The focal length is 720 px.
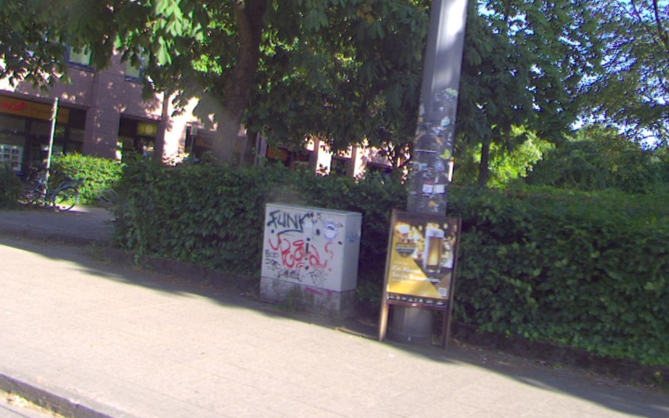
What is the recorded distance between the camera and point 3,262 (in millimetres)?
9744

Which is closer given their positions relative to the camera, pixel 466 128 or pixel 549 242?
pixel 549 242

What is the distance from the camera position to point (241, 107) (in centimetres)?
1082

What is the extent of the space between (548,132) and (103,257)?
41.2 ft

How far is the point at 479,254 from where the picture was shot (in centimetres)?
753

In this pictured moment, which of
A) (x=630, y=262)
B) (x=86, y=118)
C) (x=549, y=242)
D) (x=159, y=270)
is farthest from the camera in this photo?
(x=86, y=118)

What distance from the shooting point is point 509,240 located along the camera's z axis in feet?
25.1

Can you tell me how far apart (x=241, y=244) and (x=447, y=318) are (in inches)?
130

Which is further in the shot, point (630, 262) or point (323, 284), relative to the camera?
point (323, 284)

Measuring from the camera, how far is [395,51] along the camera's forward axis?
1004cm

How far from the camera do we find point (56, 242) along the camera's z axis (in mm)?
12228

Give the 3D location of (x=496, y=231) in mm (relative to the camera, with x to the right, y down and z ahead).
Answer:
(1734, 228, 7566)

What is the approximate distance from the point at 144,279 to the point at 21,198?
9.50 metres

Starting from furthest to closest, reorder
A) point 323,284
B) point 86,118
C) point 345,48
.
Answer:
point 86,118, point 345,48, point 323,284

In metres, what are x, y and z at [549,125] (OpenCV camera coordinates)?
(5.76, -2.15, 18.91)

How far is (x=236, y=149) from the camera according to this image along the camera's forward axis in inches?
433

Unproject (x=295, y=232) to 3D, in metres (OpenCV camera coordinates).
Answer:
(-0.43, 0.26, 8.08)

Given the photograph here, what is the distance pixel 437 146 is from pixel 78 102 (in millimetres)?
27332

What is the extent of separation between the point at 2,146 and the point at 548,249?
97.8ft

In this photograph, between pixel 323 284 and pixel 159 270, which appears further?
pixel 159 270

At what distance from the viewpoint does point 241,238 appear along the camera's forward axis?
30.5ft

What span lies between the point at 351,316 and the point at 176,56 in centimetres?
459

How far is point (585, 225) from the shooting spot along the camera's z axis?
7036 mm
